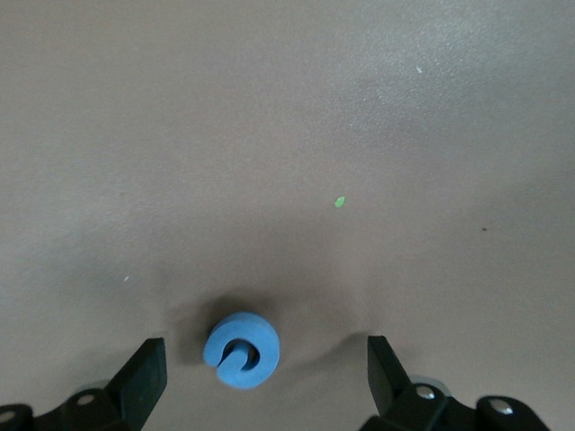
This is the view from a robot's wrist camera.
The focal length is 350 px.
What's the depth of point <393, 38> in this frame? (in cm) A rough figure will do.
Looks like 14 cm.

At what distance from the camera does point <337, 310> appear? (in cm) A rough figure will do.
It's 15 cm away.

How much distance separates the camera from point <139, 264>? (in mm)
Maybe 153 mm.

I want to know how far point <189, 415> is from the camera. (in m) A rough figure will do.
I'd say 0.16 m.

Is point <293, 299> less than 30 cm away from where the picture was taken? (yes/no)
yes

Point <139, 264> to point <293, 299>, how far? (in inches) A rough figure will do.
Around 3 in, point to point.

